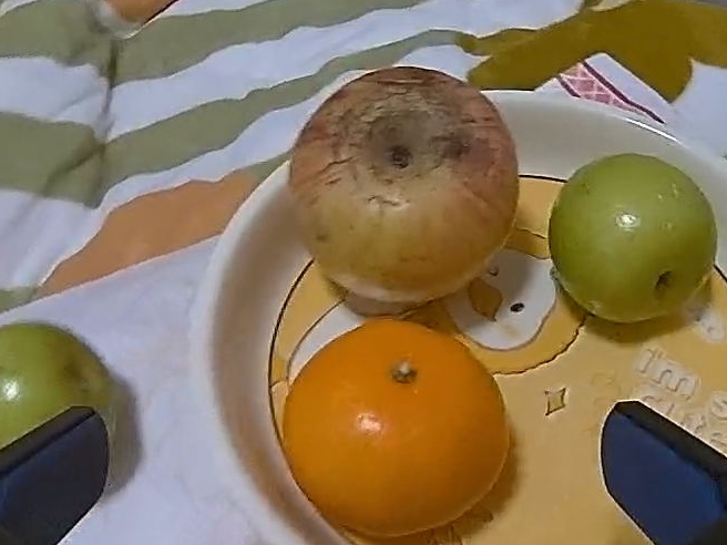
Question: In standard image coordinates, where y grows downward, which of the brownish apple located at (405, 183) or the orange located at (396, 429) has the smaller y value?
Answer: the brownish apple

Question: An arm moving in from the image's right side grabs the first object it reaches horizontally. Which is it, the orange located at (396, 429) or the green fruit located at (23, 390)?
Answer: the orange

